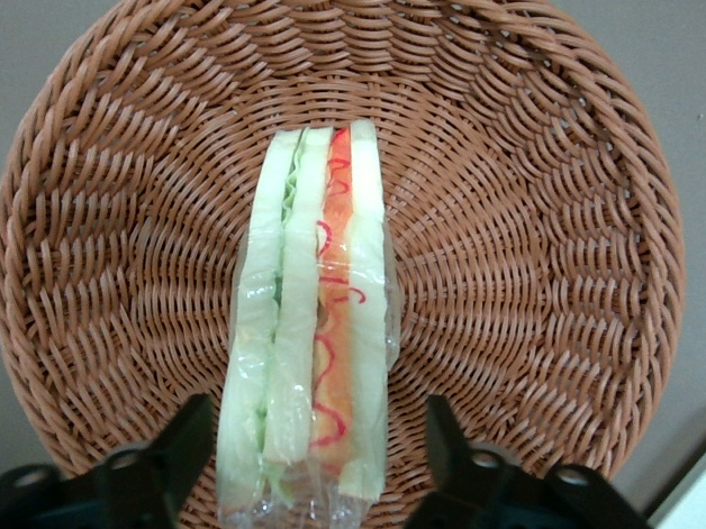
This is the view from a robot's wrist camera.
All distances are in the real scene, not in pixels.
The direct distance between pixel (x=361, y=157) and pixel (x=160, y=67) works out to 9.4 centimetres.
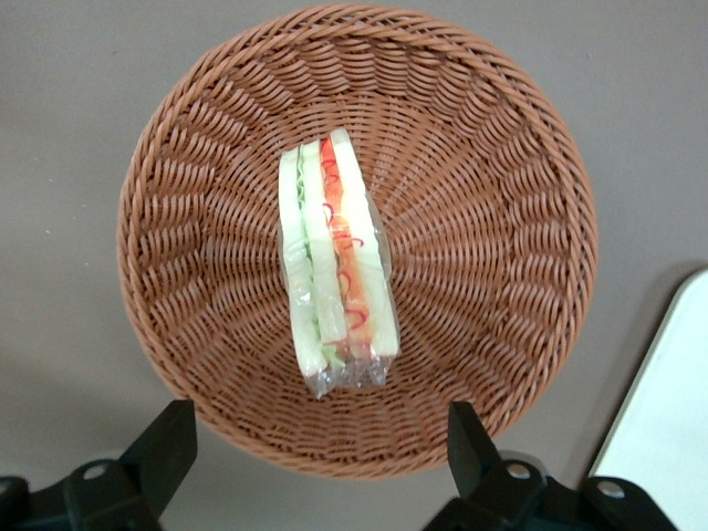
The direct distance between pixel (x=602, y=39) and pixel (x=605, y=362) works out to 22.9 centimetres.
